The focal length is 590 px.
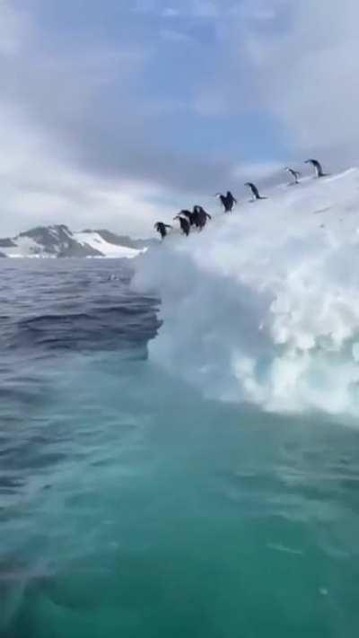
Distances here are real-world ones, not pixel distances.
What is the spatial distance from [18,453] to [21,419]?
1.66m

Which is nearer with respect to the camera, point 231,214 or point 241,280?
point 241,280

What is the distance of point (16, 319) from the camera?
21.1 meters

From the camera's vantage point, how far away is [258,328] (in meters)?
9.62

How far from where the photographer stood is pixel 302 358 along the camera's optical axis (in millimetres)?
9320

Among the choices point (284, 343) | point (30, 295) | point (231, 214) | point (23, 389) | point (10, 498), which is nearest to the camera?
point (10, 498)

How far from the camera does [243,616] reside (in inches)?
181

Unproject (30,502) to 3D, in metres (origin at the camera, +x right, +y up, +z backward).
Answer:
(-1.63, -2.02, -6.51)

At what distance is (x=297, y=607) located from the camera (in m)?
4.64

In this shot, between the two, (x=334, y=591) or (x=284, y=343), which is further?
(x=284, y=343)

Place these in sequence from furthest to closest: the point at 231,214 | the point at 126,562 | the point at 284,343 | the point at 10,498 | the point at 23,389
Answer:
the point at 231,214, the point at 23,389, the point at 284,343, the point at 10,498, the point at 126,562

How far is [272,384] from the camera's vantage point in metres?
9.58

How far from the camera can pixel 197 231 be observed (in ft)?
53.5

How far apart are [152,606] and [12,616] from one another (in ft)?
3.58

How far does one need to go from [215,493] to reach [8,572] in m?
2.36

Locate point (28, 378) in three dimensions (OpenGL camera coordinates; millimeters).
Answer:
(-3235, -1267, -12648)

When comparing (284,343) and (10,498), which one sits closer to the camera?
(10,498)

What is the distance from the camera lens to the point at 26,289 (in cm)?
3616

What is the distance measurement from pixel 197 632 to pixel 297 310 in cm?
557

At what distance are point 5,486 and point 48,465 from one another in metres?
0.75

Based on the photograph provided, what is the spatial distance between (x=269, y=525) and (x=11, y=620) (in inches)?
98.9

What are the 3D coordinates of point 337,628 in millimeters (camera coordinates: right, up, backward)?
(1168, -2283, -4359)

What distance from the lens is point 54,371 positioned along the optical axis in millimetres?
13227
